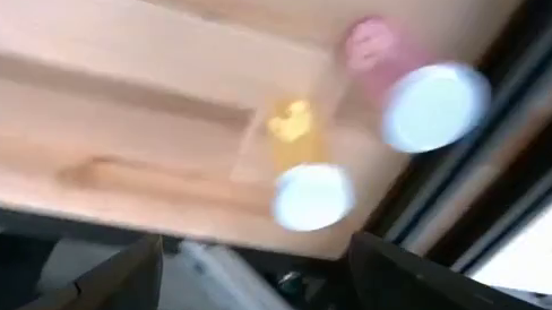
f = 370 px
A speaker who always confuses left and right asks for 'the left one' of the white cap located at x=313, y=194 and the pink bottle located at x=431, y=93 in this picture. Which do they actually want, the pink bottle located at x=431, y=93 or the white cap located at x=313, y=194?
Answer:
the pink bottle
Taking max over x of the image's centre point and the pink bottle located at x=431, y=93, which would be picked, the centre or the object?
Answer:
the object
